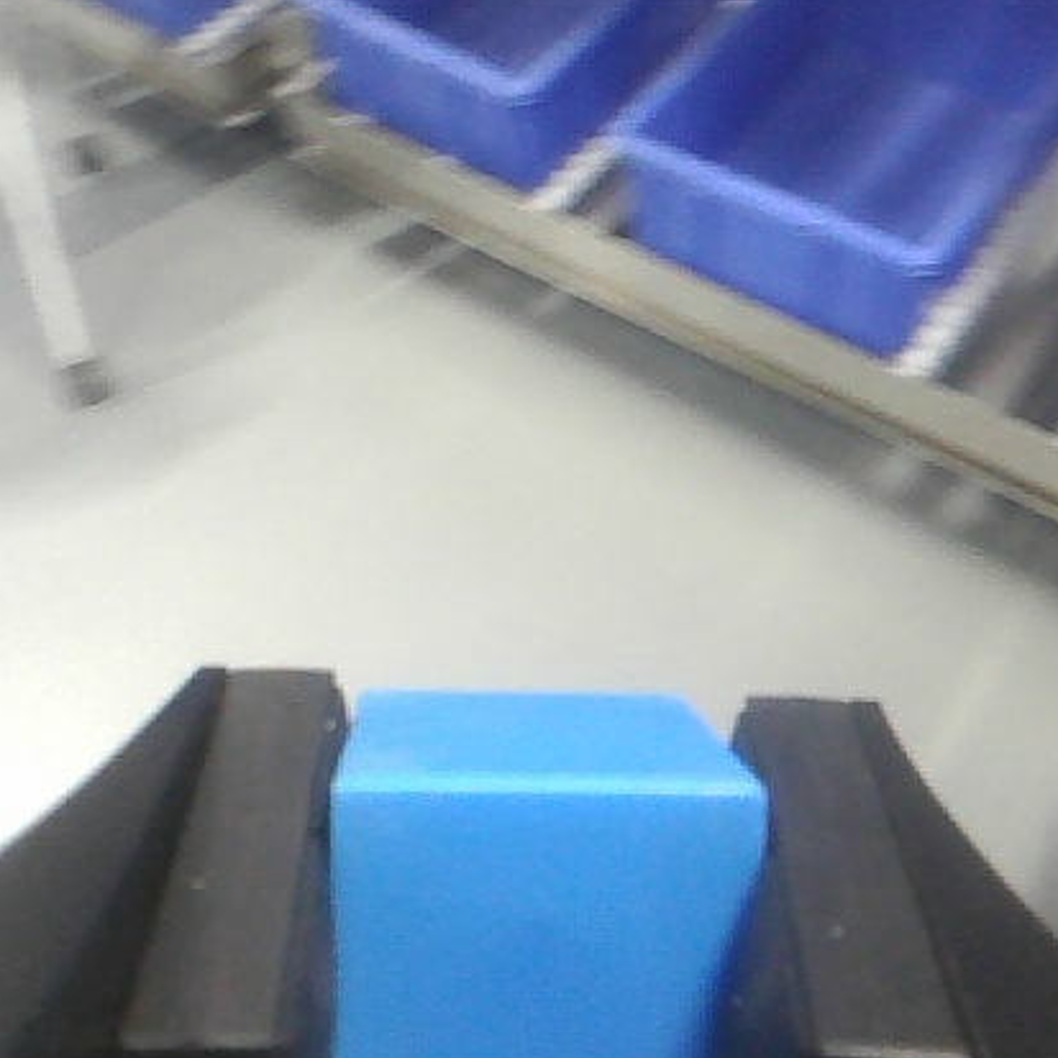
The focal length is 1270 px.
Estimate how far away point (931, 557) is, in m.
1.351
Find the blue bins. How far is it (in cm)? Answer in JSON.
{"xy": [841, 101], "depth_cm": 155.0}
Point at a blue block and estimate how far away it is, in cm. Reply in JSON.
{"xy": [549, 949], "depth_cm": 10.8}
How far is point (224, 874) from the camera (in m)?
0.097
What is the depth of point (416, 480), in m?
1.410
